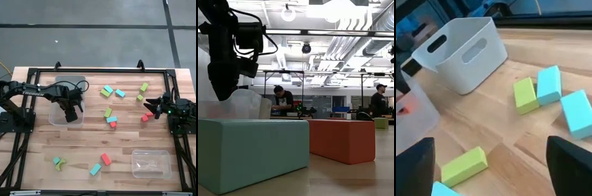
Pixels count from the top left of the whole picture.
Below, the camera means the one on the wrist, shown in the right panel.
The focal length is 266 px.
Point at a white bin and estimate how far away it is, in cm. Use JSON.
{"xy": [460, 51], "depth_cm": 45.5}
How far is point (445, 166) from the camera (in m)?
0.36
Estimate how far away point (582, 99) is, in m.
0.30
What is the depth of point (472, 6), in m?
3.48
